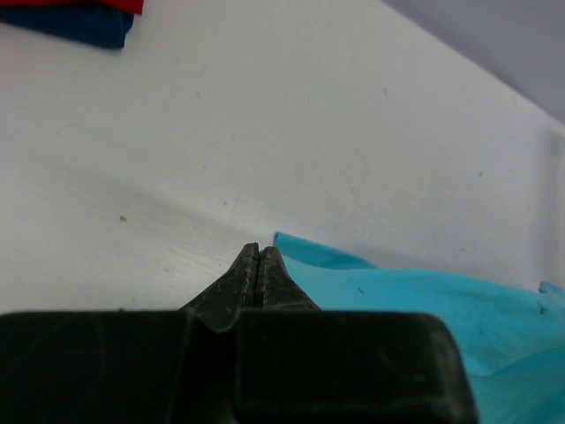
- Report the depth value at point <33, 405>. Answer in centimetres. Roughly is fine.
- Estimated at 3 centimetres.
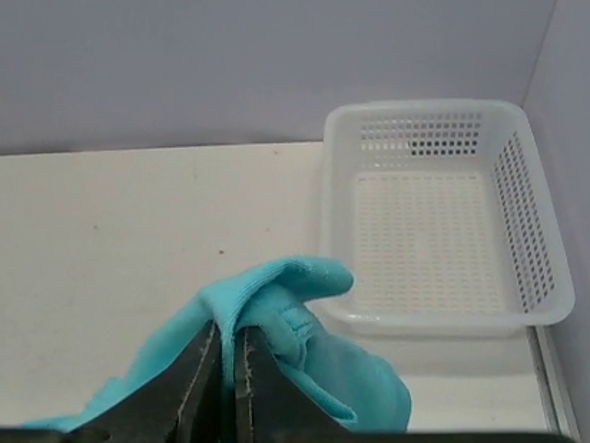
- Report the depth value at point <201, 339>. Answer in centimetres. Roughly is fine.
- Estimated at 13 centimetres.
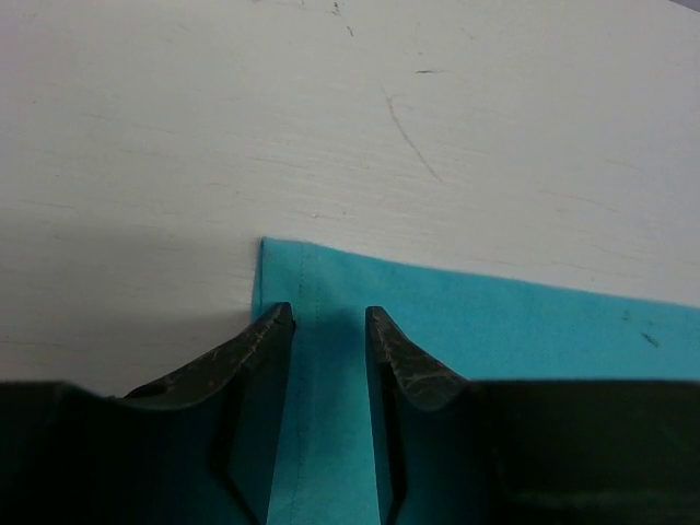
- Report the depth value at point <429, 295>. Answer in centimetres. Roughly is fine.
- Estimated at 17 centimetres.
